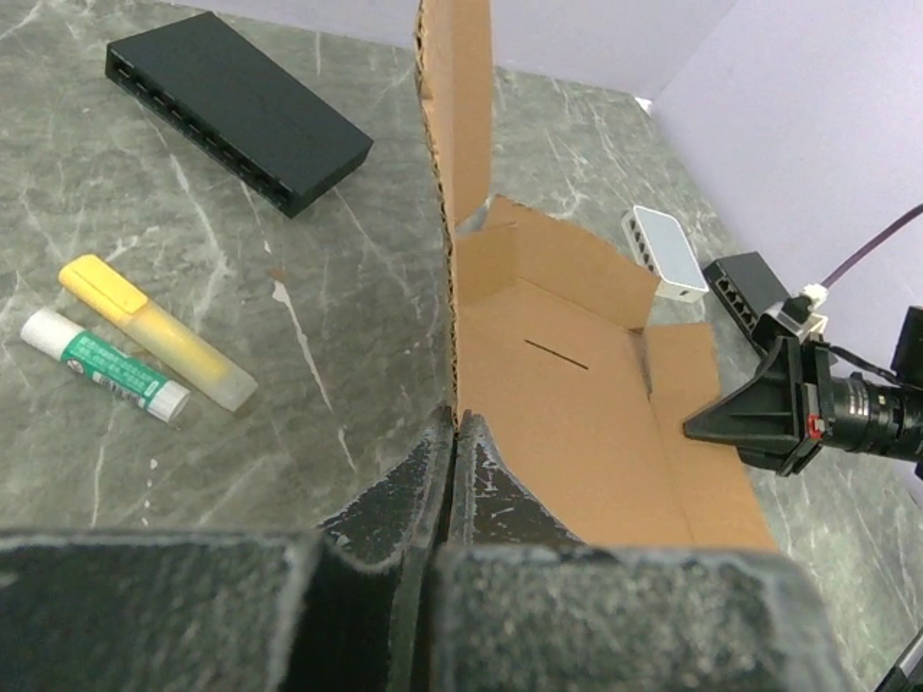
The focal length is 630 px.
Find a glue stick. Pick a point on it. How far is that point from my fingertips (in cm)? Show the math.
Where the fingertips would meet: pixel (461, 423), depth ≈ 14.9 cm
Glue stick: pixel (54, 335), depth ≈ 30.3 cm
Forward = object depth - fingertip depth = 30.3 - 14.9 = 15.4 cm
Right of the fingertips ≈ -20.7 cm
Down from the fingertips ≈ -2.5 cm
Straight-line distance = √(forward² + right² + down²) = √(15.4² + (-20.7)² + (-2.5)²) = 25.9 cm
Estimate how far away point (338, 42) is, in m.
0.58
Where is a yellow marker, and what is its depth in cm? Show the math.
Pixel: (91, 280)
Edges: (70, 263), (245, 400)
Span in the image = √((245 - 70)² + (400 - 263)²) = 222 px
Actual span ≈ 11.6 cm
Distance = focal length × actual span / span in the image = 630 × 11.6 / 222 = 32.9 cm
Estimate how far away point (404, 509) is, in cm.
8.6
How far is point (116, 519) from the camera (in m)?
0.29
